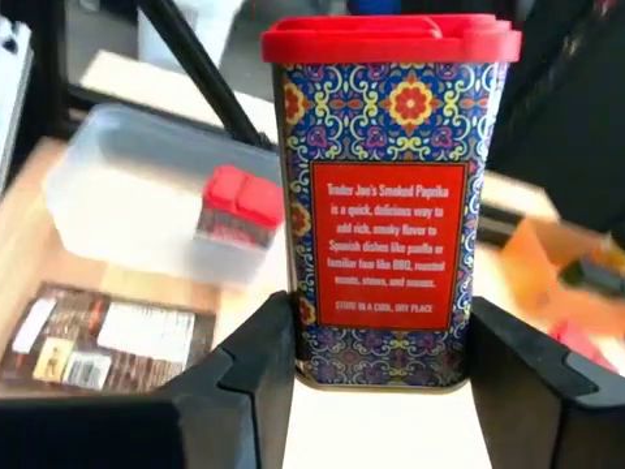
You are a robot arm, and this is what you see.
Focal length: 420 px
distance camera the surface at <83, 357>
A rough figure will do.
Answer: 29 cm.
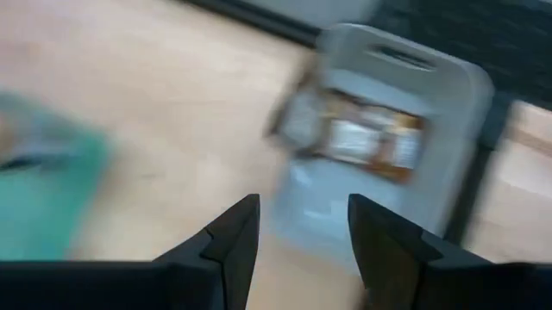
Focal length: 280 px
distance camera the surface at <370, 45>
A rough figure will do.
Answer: 25 cm.
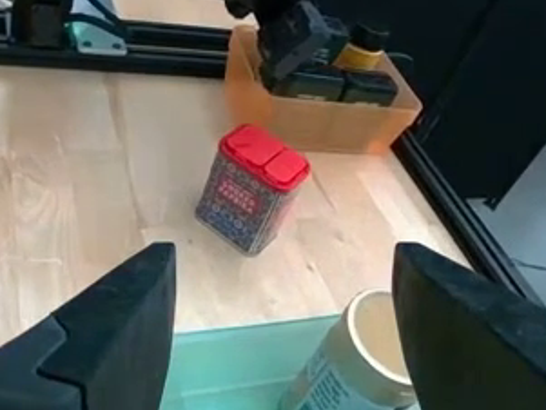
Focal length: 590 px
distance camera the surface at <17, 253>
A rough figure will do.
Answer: 41 cm.
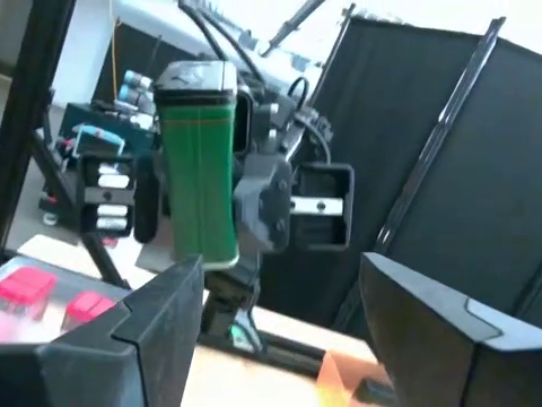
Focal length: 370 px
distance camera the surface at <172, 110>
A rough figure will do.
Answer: 14 cm.
